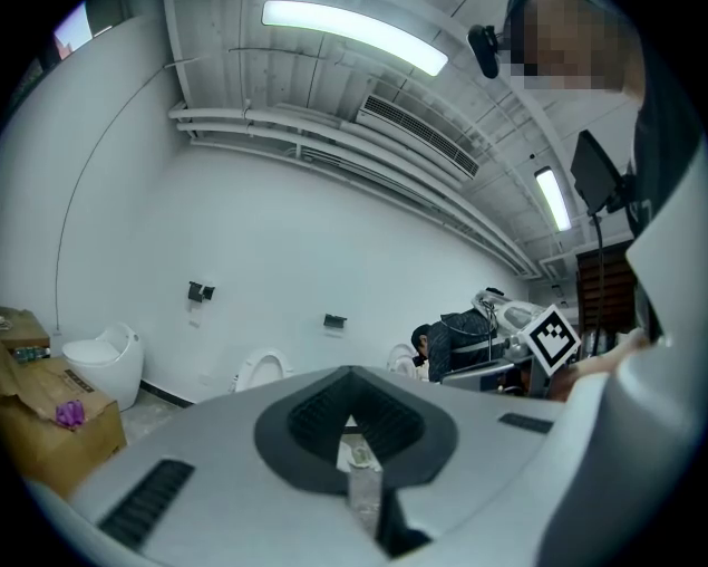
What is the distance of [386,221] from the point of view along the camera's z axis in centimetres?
184.0

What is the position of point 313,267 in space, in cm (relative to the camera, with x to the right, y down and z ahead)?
(-35.6, -14.4, 146.4)

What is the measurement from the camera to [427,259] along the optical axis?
197.2cm

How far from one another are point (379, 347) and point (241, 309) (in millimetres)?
1274

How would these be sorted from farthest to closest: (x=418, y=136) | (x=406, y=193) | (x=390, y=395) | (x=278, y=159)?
(x=406, y=193) > (x=278, y=159) > (x=418, y=136) > (x=390, y=395)

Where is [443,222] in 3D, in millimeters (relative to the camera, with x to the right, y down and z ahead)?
(1213, -829, 2067)

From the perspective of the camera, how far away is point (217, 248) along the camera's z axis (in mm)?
1191

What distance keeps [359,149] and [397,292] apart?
145.8 cm

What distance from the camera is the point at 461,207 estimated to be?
73.23 inches

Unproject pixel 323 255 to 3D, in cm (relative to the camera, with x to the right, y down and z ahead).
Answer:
(-27.6, -26.2, 151.5)

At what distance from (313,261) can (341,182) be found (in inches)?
39.26

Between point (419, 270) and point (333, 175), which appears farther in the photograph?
point (419, 270)

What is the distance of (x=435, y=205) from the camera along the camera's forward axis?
197.2cm

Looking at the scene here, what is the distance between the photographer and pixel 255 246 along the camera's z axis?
4.301 ft

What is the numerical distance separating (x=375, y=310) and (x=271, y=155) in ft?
6.365

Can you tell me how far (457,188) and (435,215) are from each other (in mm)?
504

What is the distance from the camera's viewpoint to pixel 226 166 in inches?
50.65

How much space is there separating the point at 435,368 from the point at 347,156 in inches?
72.50

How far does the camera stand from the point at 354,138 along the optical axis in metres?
1.234

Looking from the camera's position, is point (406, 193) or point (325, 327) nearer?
point (325, 327)

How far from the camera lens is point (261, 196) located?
4.541ft

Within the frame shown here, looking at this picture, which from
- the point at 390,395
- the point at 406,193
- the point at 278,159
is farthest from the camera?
the point at 406,193

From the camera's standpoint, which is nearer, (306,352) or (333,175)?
(306,352)
